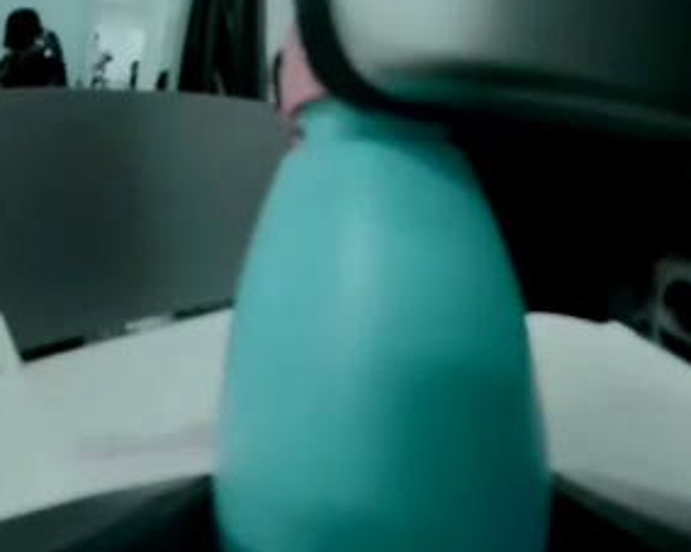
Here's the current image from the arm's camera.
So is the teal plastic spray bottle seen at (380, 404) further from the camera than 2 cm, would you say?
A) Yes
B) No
A

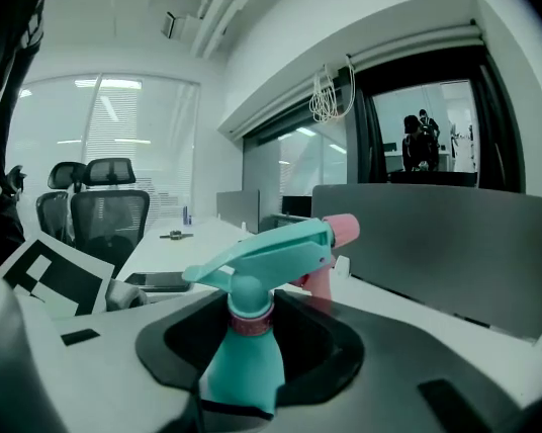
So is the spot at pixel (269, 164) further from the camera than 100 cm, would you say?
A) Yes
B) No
A

